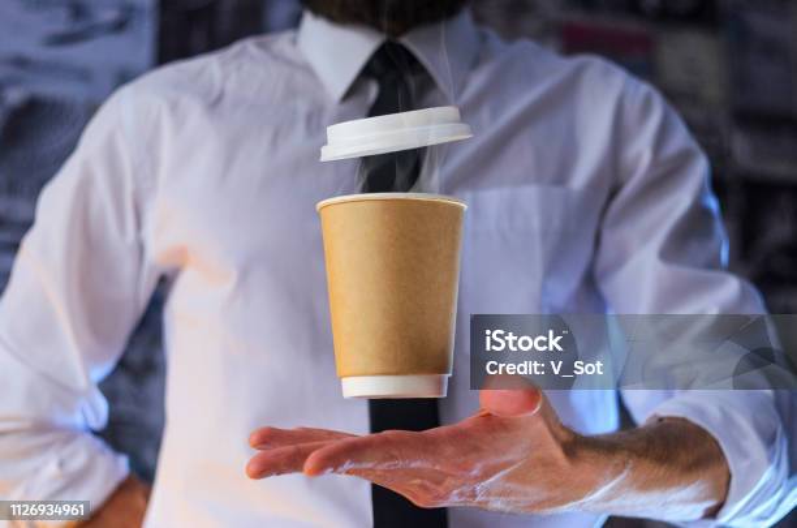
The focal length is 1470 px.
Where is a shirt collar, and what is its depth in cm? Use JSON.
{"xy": [363, 41], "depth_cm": 119.4}
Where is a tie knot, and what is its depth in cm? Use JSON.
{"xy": [392, 63], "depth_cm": 114.7}
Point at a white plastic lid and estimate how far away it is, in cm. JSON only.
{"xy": [393, 133], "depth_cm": 84.4}
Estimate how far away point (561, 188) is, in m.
1.283
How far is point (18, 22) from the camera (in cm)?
161.1
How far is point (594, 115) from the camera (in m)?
1.365
